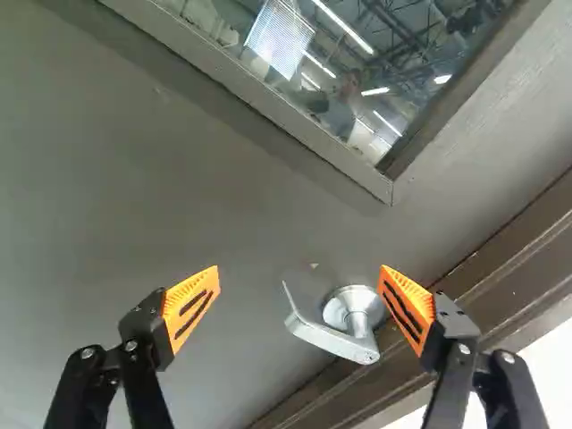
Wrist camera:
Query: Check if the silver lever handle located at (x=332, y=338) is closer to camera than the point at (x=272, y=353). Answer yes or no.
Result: Yes
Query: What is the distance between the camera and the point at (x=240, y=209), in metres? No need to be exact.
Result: Roughly 0.24 m from the viewpoint.
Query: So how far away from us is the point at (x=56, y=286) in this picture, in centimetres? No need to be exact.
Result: Estimated at 29 cm.
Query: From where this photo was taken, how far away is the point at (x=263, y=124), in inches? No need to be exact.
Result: It's about 8 in away.
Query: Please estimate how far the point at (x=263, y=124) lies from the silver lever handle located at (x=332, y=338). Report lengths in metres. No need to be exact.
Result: It's about 0.23 m.
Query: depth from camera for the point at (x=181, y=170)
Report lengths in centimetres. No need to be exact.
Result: 23 cm.
